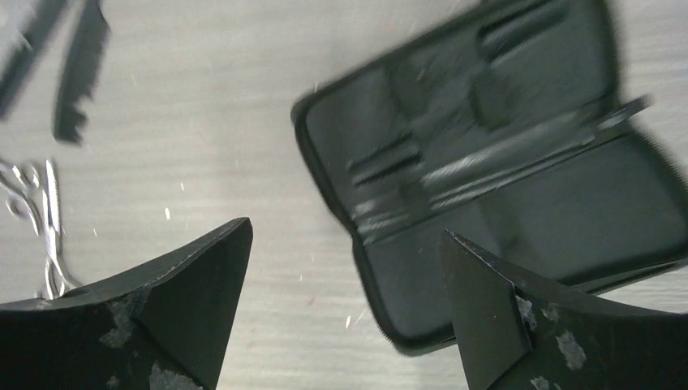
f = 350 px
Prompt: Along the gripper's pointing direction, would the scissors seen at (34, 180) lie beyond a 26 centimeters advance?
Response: no

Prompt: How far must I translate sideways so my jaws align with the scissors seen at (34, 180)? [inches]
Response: 11.6 inches left

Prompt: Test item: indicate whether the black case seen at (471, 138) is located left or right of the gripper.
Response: right

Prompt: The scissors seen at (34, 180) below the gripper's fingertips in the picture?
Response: no

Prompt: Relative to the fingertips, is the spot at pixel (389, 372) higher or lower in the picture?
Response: lower

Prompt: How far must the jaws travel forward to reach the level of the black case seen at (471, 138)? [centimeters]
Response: 11.1 centimeters

